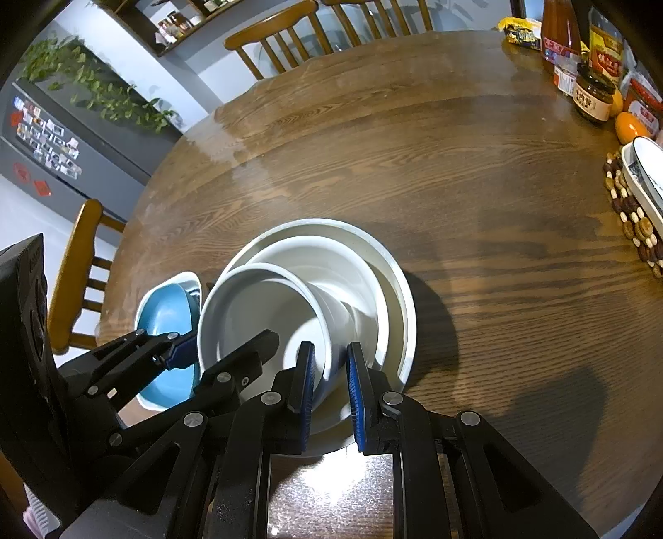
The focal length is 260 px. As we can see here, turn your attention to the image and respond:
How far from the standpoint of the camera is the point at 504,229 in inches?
6.32

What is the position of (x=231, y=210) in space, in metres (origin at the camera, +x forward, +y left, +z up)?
(0.293, 0.122, 0.092)

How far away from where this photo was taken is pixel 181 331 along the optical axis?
23.9 cm

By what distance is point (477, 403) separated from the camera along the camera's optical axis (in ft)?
0.434

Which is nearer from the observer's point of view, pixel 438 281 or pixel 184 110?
pixel 438 281

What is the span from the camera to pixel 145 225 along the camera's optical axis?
16.46 inches

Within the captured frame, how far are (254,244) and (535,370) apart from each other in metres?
0.213

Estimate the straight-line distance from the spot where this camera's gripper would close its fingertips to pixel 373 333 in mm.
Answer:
27

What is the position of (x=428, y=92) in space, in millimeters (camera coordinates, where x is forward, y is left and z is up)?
(242, -127, 245)

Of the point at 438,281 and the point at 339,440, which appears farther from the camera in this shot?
the point at 438,281

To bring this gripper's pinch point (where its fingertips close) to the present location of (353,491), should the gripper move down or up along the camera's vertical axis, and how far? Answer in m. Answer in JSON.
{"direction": "down", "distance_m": 0.113}

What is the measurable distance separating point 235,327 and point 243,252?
0.177ft

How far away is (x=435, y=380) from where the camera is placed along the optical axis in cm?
14.9

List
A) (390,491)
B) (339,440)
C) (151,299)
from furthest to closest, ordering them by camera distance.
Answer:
(151,299), (390,491), (339,440)

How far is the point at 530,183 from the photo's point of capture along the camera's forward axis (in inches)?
6.31

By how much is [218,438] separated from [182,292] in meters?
0.206

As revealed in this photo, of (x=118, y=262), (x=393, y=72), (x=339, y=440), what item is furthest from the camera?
(x=118, y=262)

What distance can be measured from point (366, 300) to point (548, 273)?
14.1 centimetres

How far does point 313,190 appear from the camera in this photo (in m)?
0.247

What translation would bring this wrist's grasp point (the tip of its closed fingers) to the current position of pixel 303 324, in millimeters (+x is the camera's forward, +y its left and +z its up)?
(39, 18, 10)

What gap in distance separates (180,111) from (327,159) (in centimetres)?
136.2

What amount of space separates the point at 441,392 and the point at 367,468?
7.4 centimetres

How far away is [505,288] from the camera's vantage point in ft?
0.487

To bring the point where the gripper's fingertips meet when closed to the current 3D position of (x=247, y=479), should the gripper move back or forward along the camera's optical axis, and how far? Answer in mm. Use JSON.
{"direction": "back", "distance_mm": 85}

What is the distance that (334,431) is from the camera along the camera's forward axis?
11.4cm

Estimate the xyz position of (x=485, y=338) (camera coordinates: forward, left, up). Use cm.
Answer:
(14.4, -10.4, -3.6)

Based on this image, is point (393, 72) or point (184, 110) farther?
point (184, 110)
